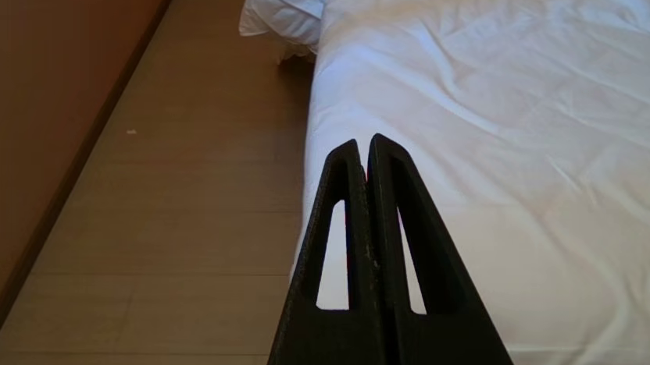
[request] Which is at a greater distance from the camera, pixel (93, 154) or pixel (514, 182)?
[reply] pixel (93, 154)
[request] What's the camera depth reading for pixel (287, 220)? No need to be exact.
[reply] 53 inches
[request] Please report the distance between the lens and pixel (65, 295). No need to be exact.
[reply] 47 inches
[request] Quick check: how far is pixel (532, 121) from pixel (65, 295)? No need to be exact.
[reply] 43 inches
[request] In this picture, how far from the camera is pixel (146, 310)? No need to be exact.
[reply] 45 inches
